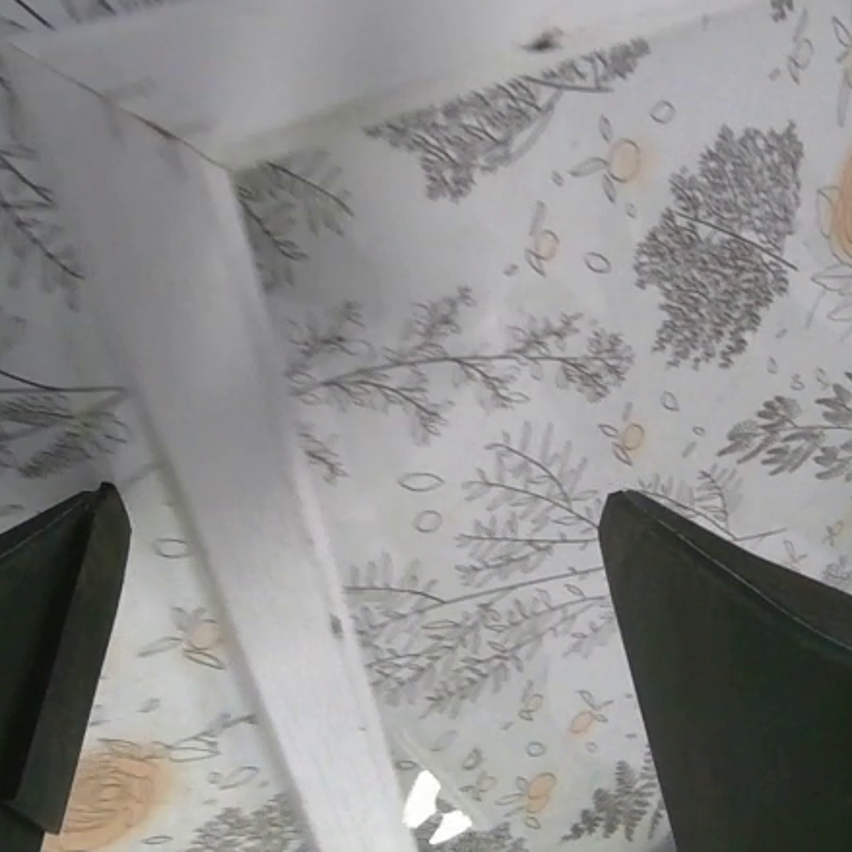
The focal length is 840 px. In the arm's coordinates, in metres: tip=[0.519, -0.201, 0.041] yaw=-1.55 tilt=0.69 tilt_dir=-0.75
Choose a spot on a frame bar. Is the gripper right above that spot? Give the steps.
Frame bar: at (228, 426)
Spot straight below the gripper: (304, 448)
Error right in the image ~ -0.016 m
Error up in the image ~ 0.008 m
Image right, in the arm's axes = (cos(yaw), sin(yaw)) = (cos(-1.55), sin(-1.55)) = (0.021, -1.000)
Image up, in the arm's axes = (-sin(yaw), cos(yaw)) = (1.000, 0.021)
Move = error right * image right + error up * image up = -0.016 * (0.021, -1.000) + 0.008 * (1.000, 0.021) = (0.008, 0.016) m
Goal = tip + move = (0.519, -0.201) + (0.008, 0.016) = (0.527, -0.185) m
Distance to move = sqrt(0.008**2 + 0.016**2) = 0.018 m
Lined up (within 0.02 m)? 0.018 < 0.02, so yes
